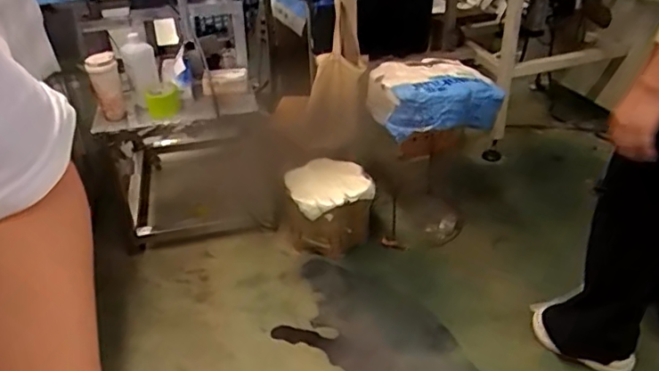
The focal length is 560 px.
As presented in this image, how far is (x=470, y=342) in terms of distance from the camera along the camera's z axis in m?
1.615

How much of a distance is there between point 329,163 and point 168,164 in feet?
2.717

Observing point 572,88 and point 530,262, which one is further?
point 572,88

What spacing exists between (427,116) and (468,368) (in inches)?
27.86

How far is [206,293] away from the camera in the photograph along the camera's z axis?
174.7 centimetres

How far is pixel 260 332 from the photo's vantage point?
1602mm

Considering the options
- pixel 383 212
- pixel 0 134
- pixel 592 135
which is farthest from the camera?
pixel 592 135

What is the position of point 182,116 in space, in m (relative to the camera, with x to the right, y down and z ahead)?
(-0.441, -0.206, 1.673)

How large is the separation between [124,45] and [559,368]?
156.4 cm

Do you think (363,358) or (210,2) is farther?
(210,2)

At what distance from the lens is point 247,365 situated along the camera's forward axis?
149.7cm

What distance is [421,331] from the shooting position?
1565mm

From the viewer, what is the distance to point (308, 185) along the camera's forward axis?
1746 mm

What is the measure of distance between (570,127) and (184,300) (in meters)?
1.811

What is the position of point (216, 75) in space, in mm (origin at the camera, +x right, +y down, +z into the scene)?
(-379, -370, 1881)

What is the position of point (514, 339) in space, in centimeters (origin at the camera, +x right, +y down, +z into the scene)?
(51.7, 43.0, 156.6)

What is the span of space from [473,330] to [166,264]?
987mm

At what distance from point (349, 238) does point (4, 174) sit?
1.554 m

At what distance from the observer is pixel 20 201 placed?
28.4 centimetres

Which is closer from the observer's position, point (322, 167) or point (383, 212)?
point (322, 167)

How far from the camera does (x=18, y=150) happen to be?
0.919ft

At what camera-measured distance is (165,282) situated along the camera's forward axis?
178.8 centimetres

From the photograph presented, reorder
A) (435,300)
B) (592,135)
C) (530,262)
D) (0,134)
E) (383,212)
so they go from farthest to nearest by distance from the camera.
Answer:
(592,135), (383,212), (530,262), (435,300), (0,134)
